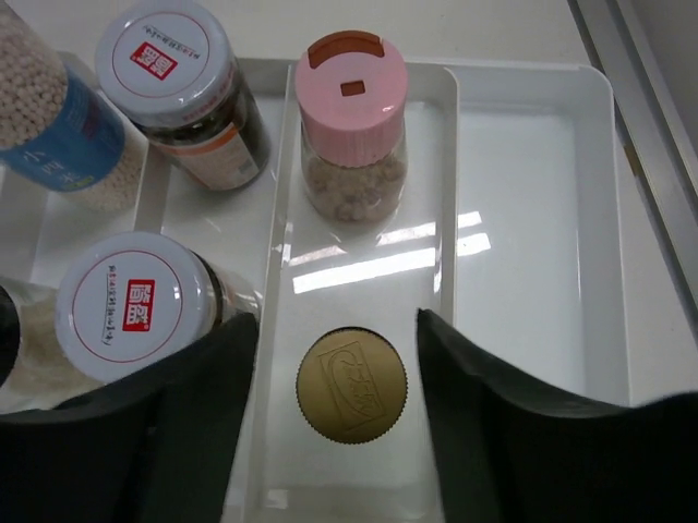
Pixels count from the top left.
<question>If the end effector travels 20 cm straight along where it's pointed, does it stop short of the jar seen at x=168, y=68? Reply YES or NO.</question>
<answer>NO</answer>
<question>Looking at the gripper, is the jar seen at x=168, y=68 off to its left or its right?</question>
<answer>Relative to the gripper, the jar seen at x=168, y=68 is on the left.</answer>
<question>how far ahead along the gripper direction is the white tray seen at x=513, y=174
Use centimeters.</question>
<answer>The remaining forward travel before the fingers are even with the white tray seen at x=513, y=174 is 14.2 cm.</answer>
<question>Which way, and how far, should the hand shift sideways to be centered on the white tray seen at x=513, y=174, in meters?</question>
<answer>The left/right gap between the gripper fingers and the white tray seen at x=513, y=174 measures 0.111 m to the right.</answer>
